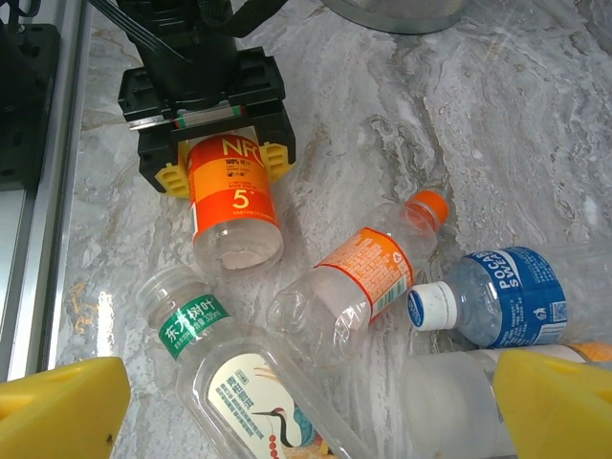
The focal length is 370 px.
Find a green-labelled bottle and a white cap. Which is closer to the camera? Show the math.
Green-labelled bottle: at (185, 320), depth ≈ 20.9 cm
White cap: at (436, 306), depth ≈ 23.4 cm
Depths: 20.9 < 23.4
Closer: green-labelled bottle
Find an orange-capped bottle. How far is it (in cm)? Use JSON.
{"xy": [358, 282], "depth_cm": 21.7}
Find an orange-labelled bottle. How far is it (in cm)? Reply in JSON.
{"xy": [234, 215], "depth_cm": 22.7}
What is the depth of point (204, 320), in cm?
21.0
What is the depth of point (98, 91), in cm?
35.1
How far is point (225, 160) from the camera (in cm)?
24.6
